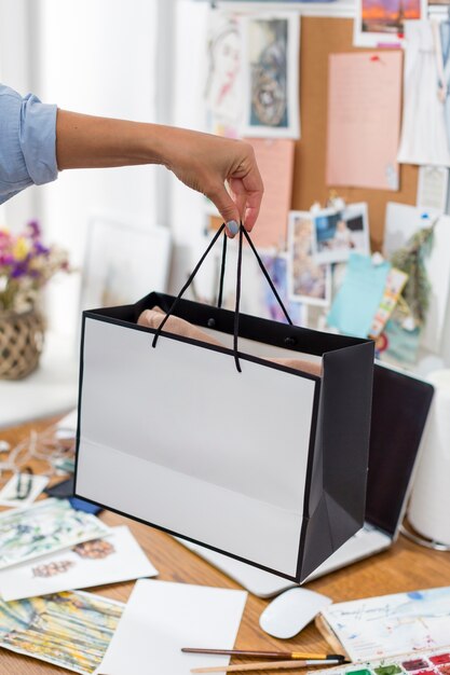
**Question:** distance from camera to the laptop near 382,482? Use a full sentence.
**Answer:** In this image, the depth of the laptop near 382,482 is roughly 1510 mm.

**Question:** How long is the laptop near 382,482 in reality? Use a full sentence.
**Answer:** Measured end to end, the laptop near 382,482 is approximately 320 mm.

